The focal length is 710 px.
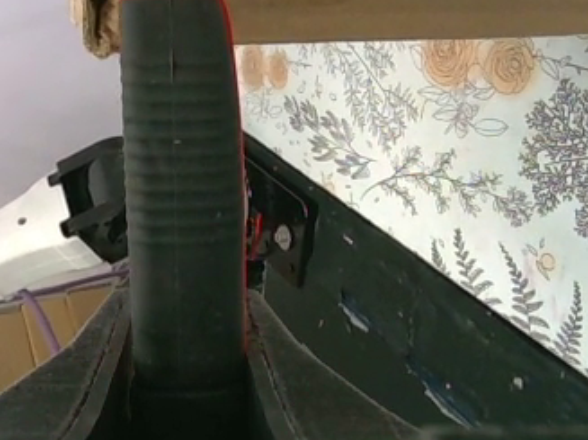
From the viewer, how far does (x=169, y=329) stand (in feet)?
0.317

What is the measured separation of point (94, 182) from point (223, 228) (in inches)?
16.52

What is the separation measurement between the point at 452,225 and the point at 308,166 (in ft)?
0.468

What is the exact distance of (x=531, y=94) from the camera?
0.326 metres

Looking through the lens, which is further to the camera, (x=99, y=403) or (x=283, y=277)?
(x=283, y=277)

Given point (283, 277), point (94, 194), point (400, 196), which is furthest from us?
point (283, 277)

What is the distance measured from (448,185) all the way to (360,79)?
9.5 centimetres

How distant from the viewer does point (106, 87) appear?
79.9cm

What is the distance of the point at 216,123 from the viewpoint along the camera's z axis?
0.095 metres

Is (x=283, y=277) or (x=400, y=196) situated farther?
(x=283, y=277)

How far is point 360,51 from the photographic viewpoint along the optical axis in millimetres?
429

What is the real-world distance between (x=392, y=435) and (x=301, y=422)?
0.010 meters

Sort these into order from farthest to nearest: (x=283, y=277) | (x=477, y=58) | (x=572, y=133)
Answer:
(x=283, y=277) → (x=477, y=58) → (x=572, y=133)

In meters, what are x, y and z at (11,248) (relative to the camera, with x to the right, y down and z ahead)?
(-0.205, 0.021, 0.493)

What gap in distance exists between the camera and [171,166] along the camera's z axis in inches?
3.71

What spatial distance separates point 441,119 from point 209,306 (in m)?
0.300

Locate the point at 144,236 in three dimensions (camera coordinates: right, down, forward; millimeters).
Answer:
(-21, 2, 96)

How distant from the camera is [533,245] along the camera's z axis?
0.336 metres

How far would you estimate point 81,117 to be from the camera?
799mm

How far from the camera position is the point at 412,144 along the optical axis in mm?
400

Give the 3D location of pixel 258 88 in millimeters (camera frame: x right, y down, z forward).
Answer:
(-29, -101, 547)

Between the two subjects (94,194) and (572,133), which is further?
(94,194)
